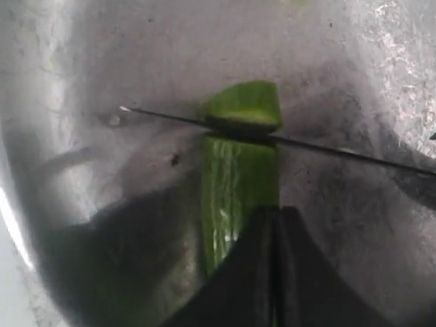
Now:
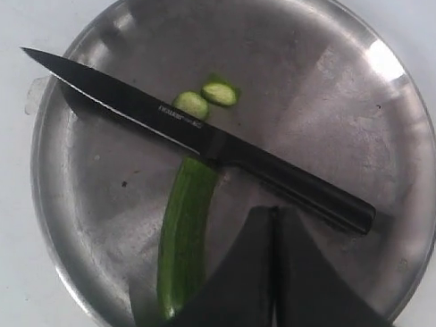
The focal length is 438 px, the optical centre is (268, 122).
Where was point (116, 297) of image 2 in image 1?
out of view
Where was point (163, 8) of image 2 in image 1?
out of view
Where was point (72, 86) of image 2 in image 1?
out of view
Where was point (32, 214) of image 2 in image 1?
out of view
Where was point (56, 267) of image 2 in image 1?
out of view
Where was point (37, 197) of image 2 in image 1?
out of view
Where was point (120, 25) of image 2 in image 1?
out of view
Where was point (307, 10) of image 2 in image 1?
out of view
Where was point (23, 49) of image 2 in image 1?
out of view
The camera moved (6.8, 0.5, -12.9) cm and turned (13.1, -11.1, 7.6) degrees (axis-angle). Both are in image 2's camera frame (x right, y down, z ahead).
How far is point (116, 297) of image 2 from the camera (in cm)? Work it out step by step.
In image 1: out of view, so can't triangulate
Depth ≈ 24.1 cm
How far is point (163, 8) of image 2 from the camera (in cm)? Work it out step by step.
In image 1: out of view, so can't triangulate
Depth ≈ 29.5 cm
